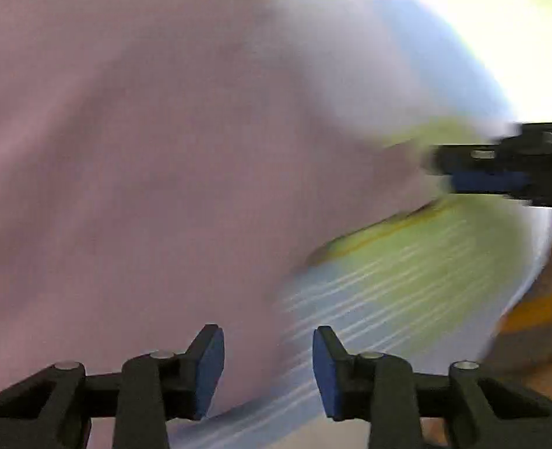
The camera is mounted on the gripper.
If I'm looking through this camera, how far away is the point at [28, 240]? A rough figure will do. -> 18 centimetres
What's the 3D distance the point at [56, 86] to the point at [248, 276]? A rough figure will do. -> 15 centimetres
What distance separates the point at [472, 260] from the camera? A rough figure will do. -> 29 centimetres
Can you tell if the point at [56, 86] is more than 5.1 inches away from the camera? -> yes
